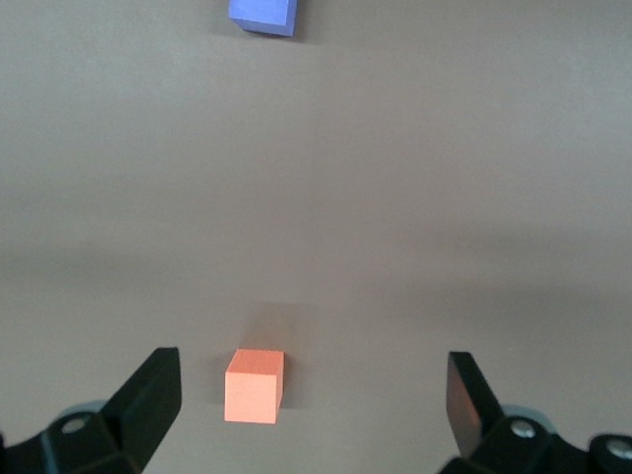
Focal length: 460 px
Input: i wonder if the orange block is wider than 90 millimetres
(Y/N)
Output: N
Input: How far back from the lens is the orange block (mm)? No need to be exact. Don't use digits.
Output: five hundred thirty-four millimetres
